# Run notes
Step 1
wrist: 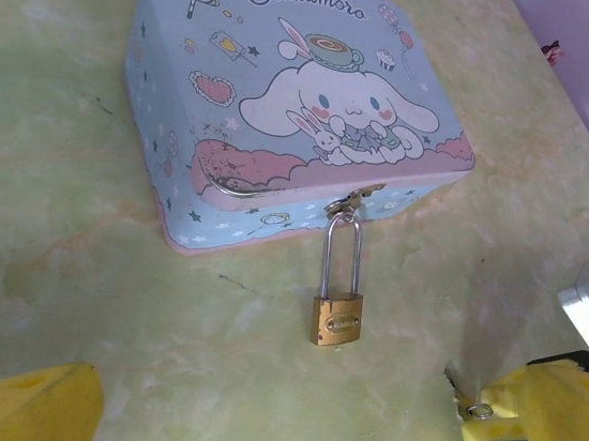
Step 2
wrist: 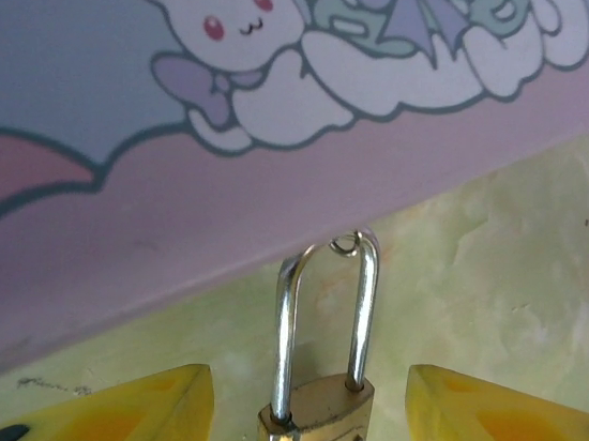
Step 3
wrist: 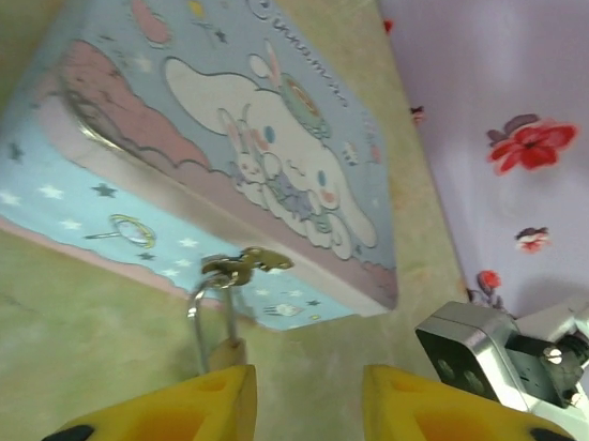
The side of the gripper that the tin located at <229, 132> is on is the left.
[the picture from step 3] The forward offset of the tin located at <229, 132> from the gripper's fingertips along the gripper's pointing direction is 7.4 cm.
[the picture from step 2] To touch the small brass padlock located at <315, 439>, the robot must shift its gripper 0.2 cm to the right, 1.8 cm down and 0.8 cm back.
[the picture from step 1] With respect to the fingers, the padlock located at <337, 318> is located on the right.
